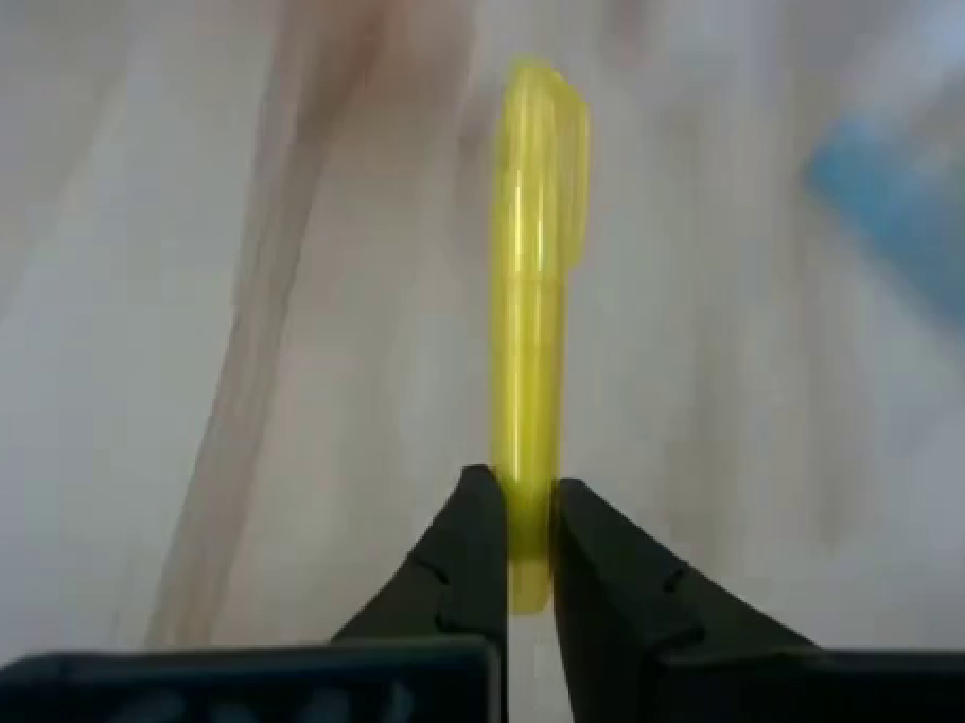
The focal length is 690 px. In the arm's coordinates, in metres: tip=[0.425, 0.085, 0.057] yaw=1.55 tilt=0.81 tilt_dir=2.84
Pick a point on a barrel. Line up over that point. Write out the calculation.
Barrel: at (527, 528)
Where the gripper would land: (464, 557)
Error right in the picture ≈ -0.006 m, ignoring height (the point only appears right of the landing spot because of the viewpoint)
Error up in the picture ≈ -0.006 m, ignoring height (the point only appears above the landing spot because of the viewpoint)
Picture right, in the arm's axes = (cos(yaw), sin(yaw)) = (cos(1.55), sin(1.55)) = (0.021, 1.000)
Picture up, in the arm's axes = (-sin(yaw), cos(yaw)) = (-1.000, 0.021)
Move = error right × picture right + error up × picture up = -0.006 × (0.021, 1.000) + (-0.006) × (-1.000, 0.021) = (0.006, -0.006) m
New position = tip + move = (0.425, 0.085) + (0.006, -0.006) = (0.431, 0.079) m
Distance to move = √(0.006² + (-0.006)²) = 0.008 m
Lined up to begin with (within 0.02 m)? 0.008 < 0.02, so yes
